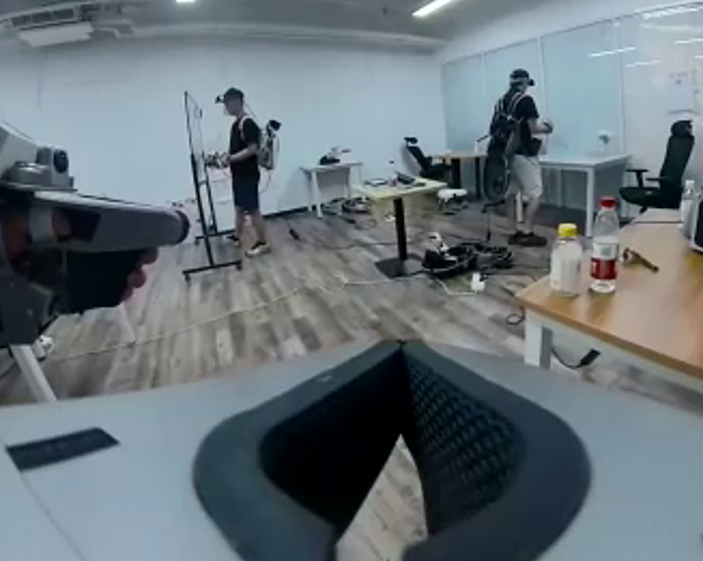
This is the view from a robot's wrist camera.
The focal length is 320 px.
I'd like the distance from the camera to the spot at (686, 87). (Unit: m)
1.823
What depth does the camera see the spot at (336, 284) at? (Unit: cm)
276.8
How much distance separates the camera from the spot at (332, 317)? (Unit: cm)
232.4
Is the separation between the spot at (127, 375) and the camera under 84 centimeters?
no
